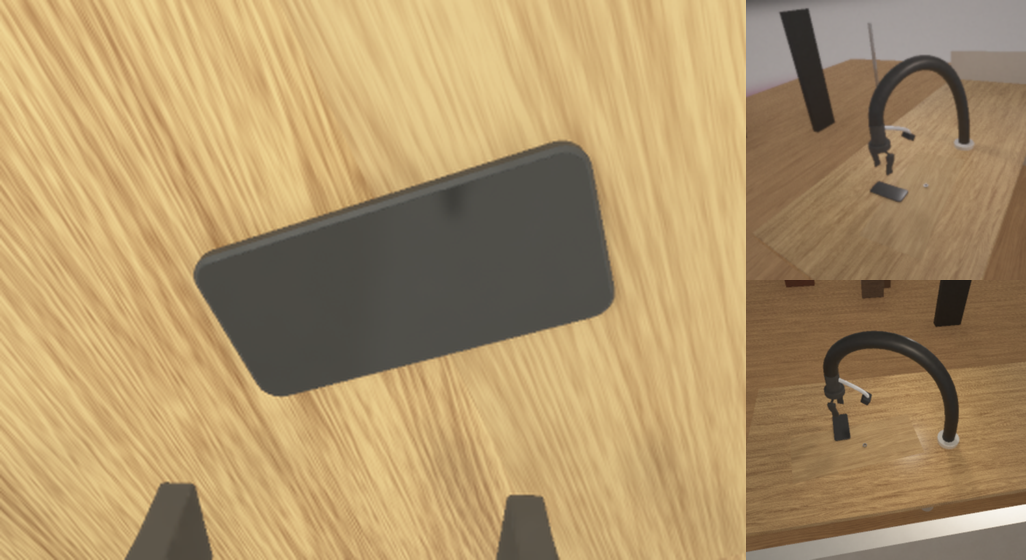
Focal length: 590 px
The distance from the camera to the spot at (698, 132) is 18.3 cm.
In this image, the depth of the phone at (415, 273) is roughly 20.5 cm.
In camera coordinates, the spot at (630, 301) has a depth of 21.7 cm.
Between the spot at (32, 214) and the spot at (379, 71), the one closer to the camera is the spot at (379, 71).
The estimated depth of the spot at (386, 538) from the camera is 29.8 cm.
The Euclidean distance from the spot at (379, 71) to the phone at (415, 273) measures 6.8 cm.
